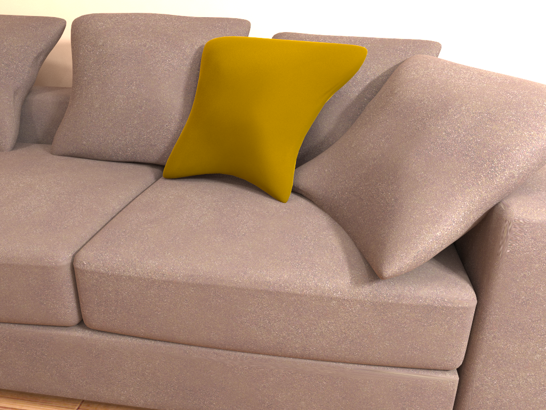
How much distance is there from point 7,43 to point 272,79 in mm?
1320

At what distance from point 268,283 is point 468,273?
1.71 feet

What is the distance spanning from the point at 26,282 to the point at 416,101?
3.79ft

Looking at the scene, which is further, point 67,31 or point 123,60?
point 67,31

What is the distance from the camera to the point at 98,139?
6.08ft

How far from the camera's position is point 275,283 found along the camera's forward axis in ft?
3.78

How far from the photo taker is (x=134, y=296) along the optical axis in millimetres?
1222

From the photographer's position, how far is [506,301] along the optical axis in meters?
1.09

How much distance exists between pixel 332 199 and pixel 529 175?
52 cm

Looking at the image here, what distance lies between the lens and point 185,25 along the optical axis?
1885 mm

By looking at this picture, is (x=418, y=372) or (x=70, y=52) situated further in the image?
(x=70, y=52)

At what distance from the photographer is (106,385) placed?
1.37 metres

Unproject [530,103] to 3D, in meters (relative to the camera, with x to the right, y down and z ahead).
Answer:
(0.59, -0.23, 1.09)

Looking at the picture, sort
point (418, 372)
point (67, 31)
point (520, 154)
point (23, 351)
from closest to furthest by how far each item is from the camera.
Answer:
point (520, 154) < point (418, 372) < point (23, 351) < point (67, 31)

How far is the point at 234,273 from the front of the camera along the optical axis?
1.17m

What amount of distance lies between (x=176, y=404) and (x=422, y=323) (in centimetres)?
73

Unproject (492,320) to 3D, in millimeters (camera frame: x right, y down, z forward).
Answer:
(517, 271, 1113)

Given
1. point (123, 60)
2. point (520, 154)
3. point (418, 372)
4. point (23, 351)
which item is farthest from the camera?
point (123, 60)

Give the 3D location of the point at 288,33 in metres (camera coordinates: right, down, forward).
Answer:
(0.06, -0.71, 1.96)

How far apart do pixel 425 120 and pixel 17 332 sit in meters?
1.26

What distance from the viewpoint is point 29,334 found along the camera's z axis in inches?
52.6

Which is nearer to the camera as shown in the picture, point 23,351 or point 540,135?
point 540,135

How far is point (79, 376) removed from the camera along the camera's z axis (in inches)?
53.9
